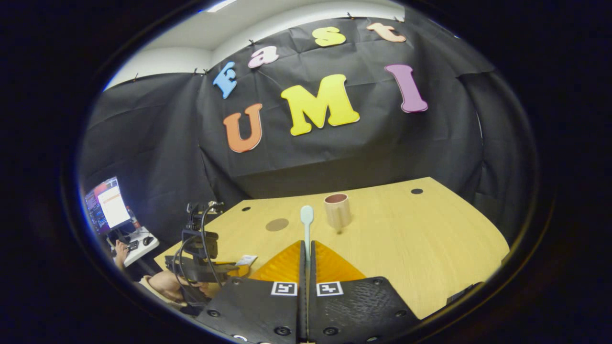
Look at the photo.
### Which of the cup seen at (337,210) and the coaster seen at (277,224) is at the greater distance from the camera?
coaster

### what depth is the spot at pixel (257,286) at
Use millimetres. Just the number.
61

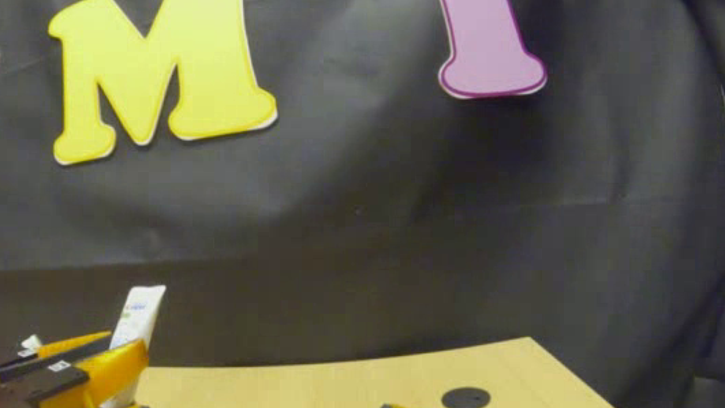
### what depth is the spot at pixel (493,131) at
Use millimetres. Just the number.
535

